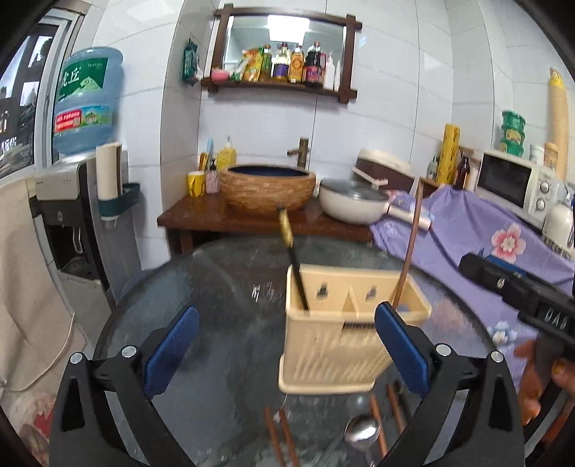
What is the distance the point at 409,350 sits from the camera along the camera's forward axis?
6.9 cm

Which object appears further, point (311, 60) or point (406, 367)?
point (311, 60)

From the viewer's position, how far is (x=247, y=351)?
295mm

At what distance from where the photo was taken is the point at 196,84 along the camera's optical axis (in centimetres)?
79.0

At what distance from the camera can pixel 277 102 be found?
0.945 m

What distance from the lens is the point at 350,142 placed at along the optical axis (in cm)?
104.8

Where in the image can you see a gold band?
(286, 229)

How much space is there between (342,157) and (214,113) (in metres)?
0.712

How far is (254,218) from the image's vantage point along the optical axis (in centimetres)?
75.7

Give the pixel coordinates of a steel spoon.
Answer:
[361, 433]

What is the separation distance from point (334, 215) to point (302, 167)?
35.6 centimetres

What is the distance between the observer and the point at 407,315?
171 millimetres

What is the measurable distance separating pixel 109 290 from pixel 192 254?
0.463 m

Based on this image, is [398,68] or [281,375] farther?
[398,68]

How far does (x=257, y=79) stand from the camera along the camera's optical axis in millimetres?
809

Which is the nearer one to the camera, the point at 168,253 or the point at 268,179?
the point at 268,179

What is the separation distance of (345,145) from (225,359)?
110.4cm

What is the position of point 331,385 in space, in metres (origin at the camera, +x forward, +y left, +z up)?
(0.234, -0.057, -0.183)

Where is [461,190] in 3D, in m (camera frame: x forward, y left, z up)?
(0.799, -0.844, 0.248)
